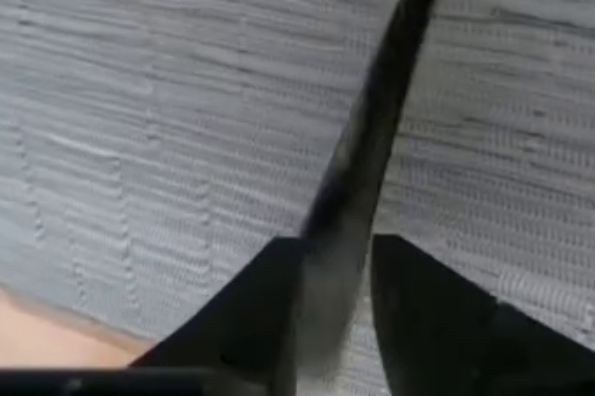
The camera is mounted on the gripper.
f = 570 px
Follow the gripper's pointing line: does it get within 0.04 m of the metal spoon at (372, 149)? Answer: Yes.
